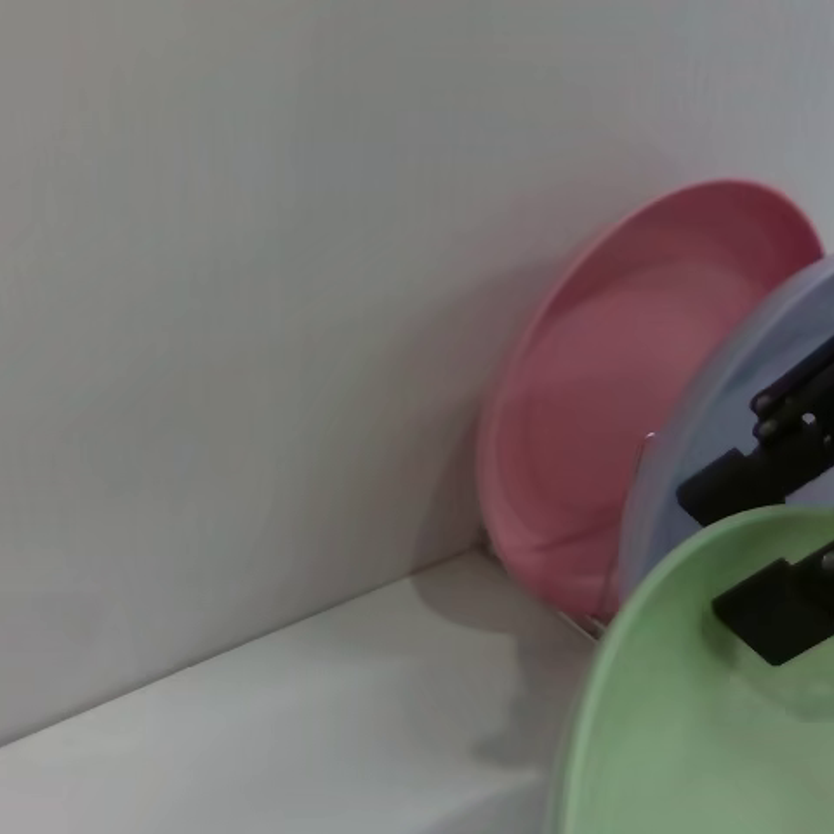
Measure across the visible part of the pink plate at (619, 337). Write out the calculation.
Real size ≈ 18.3 cm
Edges: (509, 571), (738, 181)
Size in pixels = √((738 − 509)² + (571 − 181)²) = 452 px
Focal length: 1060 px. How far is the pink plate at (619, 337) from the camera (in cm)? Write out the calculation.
Distance from the camera = focal length × real size / size in pixels = 1060 × 18.3 / 452 = 42.9 cm
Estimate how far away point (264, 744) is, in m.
0.44
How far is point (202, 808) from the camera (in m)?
0.41
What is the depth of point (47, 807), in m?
0.42
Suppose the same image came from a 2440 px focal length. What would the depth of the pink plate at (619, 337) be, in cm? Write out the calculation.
Distance from the camera = focal length × real size / size in pixels = 2440 × 18.3 / 452 = 98.8 cm
